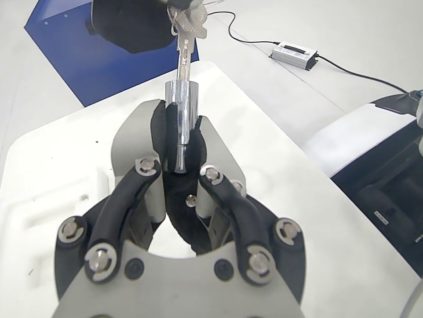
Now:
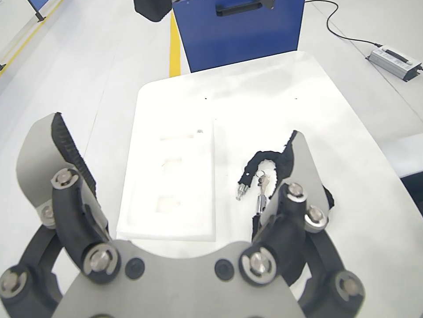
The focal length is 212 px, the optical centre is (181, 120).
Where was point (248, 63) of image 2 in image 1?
[145, 84]
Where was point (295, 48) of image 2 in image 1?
[197, 59]
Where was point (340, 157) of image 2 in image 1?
[269, 184]
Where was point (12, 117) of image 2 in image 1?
out of view
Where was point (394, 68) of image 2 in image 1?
[295, 61]
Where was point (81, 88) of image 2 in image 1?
out of view
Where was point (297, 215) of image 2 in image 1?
on the gripper
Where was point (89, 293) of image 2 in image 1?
on the gripper
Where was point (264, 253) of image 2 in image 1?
on the gripper
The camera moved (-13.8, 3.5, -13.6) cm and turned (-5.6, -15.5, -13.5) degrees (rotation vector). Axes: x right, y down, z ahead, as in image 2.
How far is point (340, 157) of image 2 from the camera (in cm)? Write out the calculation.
Match in image 1: (269, 184)
Lens distortion: too large to triangulate
Depth ≈ 44.5 cm
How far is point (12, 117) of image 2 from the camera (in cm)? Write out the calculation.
Match in image 1: out of view, so can't triangulate
Depth ≈ 197.6 cm
